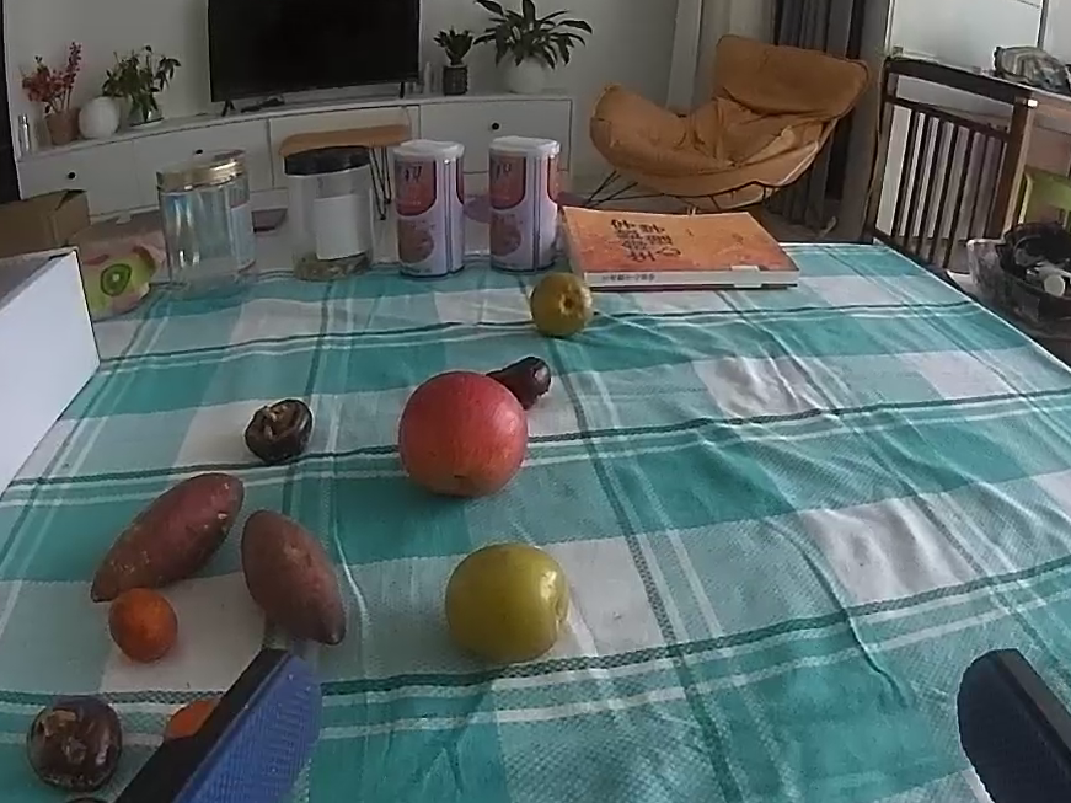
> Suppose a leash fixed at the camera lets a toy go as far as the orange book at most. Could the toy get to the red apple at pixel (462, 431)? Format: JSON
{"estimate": "yes"}
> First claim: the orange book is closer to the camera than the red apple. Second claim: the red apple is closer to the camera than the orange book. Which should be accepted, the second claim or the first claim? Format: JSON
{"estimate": "the second claim"}
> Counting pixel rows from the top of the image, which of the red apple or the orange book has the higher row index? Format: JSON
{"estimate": "the red apple"}
